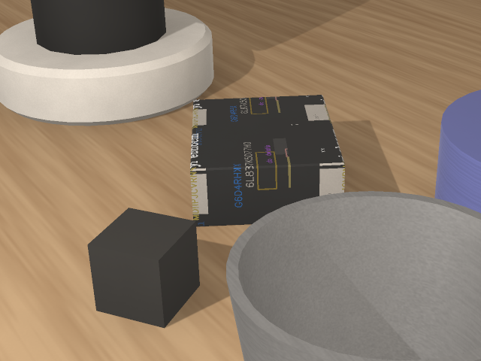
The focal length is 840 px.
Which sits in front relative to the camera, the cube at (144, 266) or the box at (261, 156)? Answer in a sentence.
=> Between the cube at (144, 266) and the box at (261, 156), the one closer to the camera is the cube.
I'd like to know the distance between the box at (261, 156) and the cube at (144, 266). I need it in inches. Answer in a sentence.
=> The distance of the box at (261, 156) from the cube at (144, 266) is about 3.7 in.
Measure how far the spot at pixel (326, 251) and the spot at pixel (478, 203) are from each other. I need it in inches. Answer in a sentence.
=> Measured point to point, the spot at pixel (326, 251) and the spot at pixel (478, 203) are 4.7 in apart.
